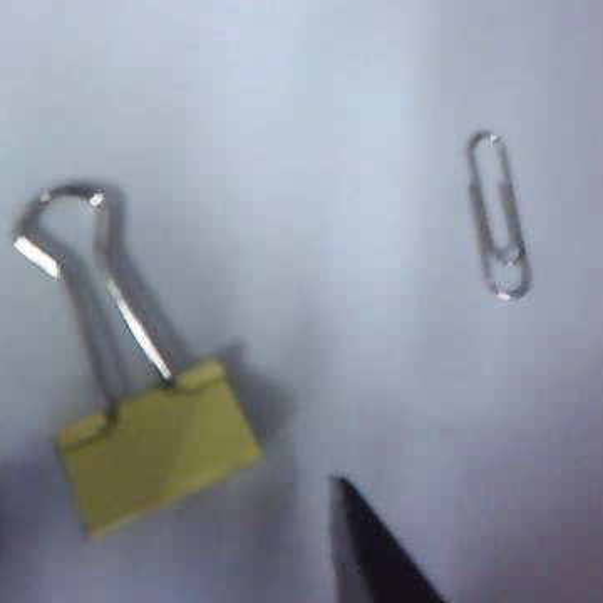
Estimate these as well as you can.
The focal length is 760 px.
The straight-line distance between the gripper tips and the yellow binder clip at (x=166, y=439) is 0.012 metres.
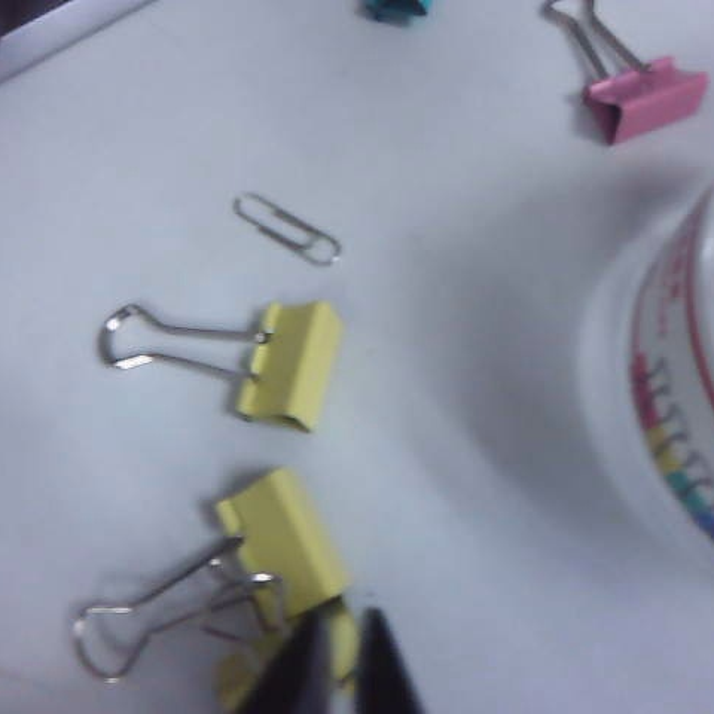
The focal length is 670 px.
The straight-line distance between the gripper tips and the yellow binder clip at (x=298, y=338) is 0.063 metres.
